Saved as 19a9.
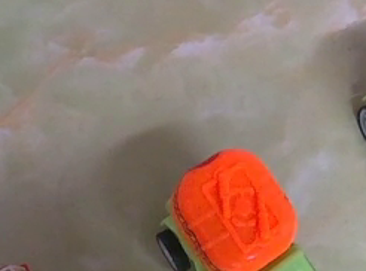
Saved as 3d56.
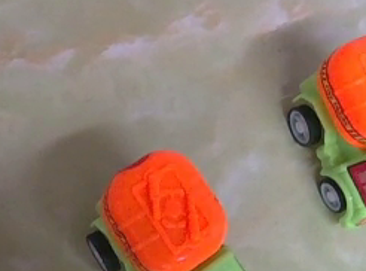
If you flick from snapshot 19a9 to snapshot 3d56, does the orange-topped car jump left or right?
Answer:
left
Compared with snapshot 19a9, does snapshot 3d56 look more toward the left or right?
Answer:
right
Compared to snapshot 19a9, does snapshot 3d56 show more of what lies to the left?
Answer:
no
